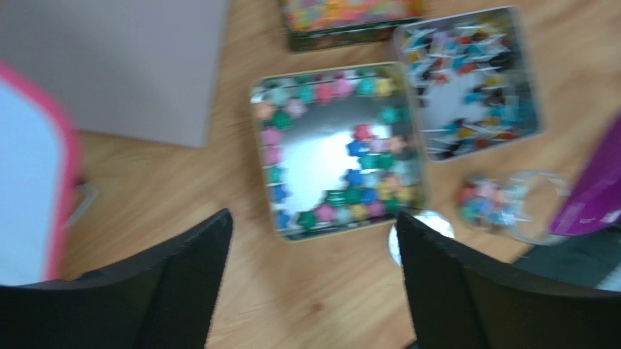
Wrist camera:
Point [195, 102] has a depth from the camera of 35.2 centimeters.
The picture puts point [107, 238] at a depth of 35.7 centimeters.
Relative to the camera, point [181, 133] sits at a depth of 34.7 centimeters.
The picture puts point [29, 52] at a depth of 33.2 centimeters.
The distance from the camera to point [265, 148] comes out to 37.7 centimeters.
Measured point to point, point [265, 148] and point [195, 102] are 9.3 centimeters apart.
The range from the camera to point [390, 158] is 40.1 centimeters.
